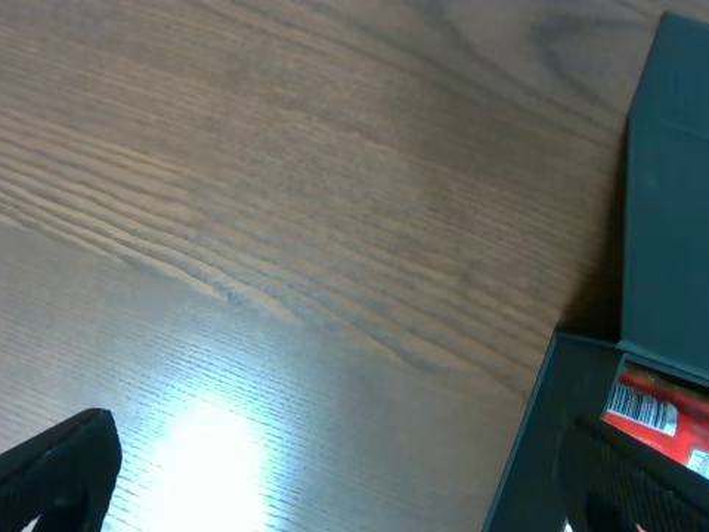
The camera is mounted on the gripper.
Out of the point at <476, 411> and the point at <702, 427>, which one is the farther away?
point at <476, 411>
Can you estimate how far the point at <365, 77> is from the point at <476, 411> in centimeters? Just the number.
25.1
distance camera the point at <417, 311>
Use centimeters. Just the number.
34.2
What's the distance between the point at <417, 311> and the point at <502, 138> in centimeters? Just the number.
13.8
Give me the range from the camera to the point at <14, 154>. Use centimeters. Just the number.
34.2
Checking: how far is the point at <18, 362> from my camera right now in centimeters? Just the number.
33.8
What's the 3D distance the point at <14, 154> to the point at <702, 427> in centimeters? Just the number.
49.0
